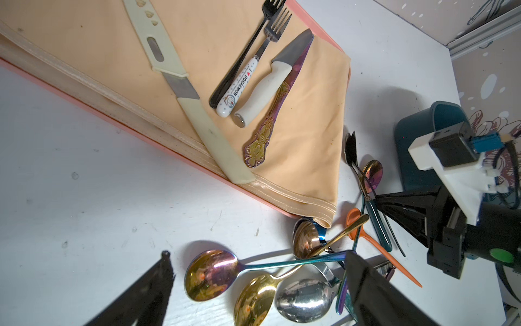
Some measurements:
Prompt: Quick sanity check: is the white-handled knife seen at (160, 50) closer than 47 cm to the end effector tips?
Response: Yep.

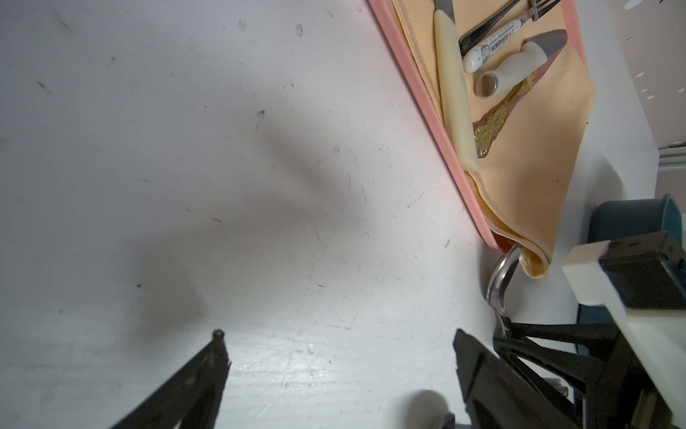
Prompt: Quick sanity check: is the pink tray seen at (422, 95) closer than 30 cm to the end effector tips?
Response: Yep.

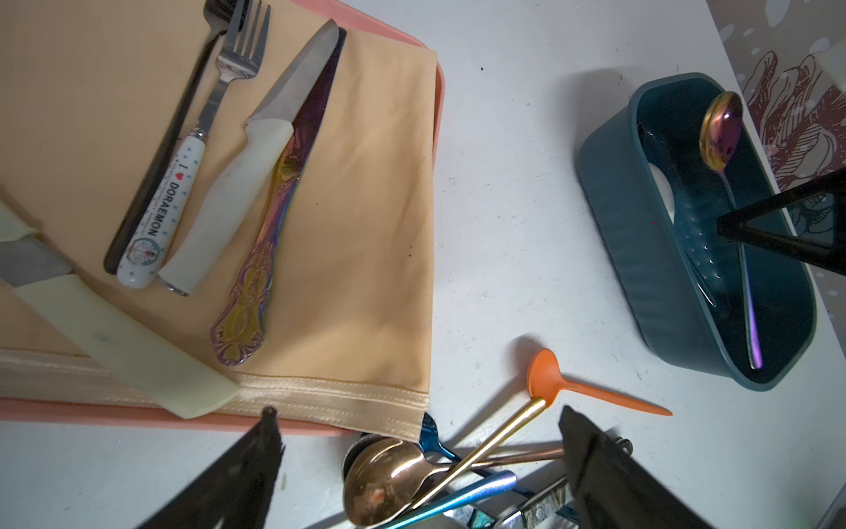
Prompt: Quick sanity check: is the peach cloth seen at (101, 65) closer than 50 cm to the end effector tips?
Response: Yep.

